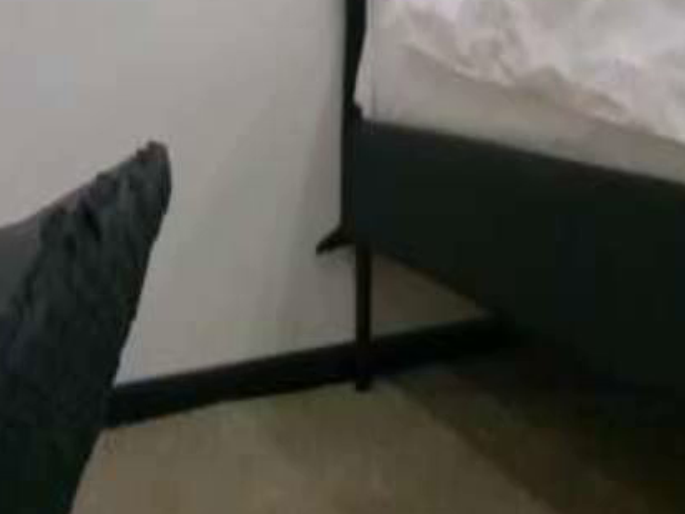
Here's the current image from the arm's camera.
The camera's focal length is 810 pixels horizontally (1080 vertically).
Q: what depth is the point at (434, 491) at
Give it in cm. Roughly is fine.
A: about 104 centimetres
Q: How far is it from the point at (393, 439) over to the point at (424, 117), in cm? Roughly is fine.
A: about 35 centimetres
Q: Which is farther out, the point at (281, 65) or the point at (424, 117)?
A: the point at (281, 65)
